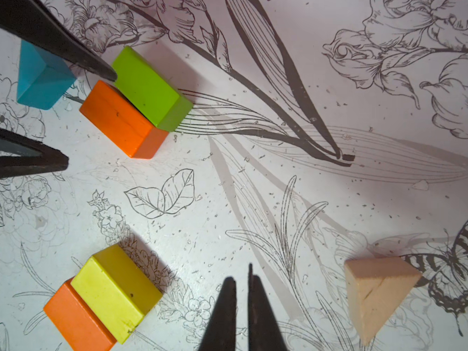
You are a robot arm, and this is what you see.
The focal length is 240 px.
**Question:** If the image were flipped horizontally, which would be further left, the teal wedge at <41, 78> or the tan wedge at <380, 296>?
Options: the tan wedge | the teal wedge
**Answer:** the tan wedge

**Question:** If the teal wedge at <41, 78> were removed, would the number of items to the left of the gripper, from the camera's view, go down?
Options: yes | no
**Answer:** yes

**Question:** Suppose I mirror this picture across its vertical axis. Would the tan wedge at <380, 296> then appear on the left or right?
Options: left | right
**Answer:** left

